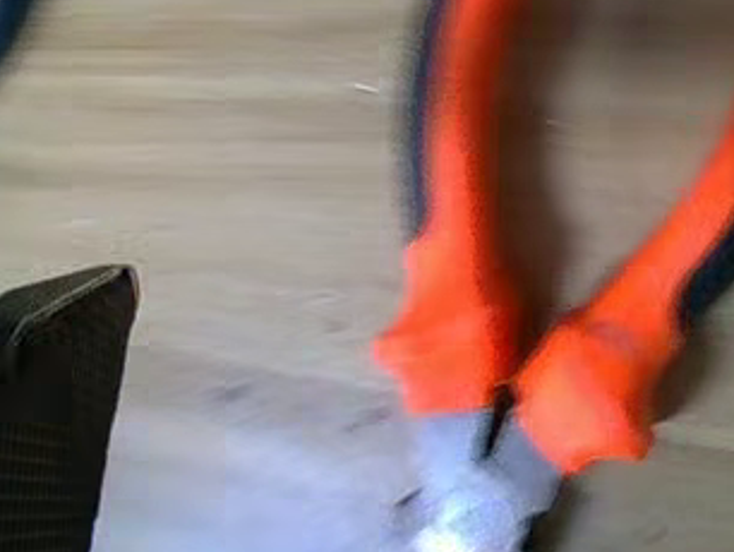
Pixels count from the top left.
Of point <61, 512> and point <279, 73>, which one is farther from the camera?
point <279, 73>
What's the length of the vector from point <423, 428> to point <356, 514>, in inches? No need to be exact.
around 1 in
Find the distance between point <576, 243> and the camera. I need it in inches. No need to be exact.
around 6 in
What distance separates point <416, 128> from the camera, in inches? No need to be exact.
around 6 in
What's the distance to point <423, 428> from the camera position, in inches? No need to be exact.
around 6 in
